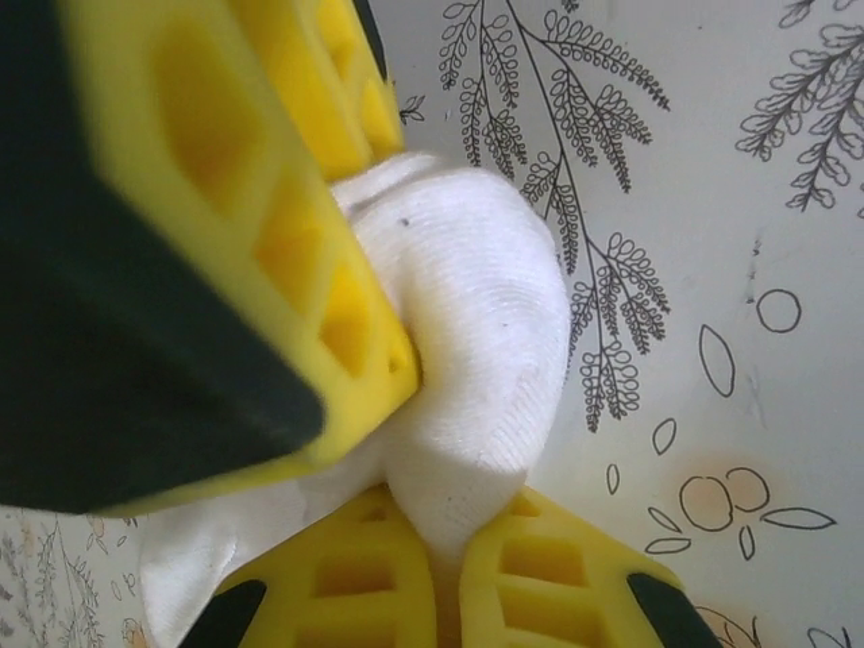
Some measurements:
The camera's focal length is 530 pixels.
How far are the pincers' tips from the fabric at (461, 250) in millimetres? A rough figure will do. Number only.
50

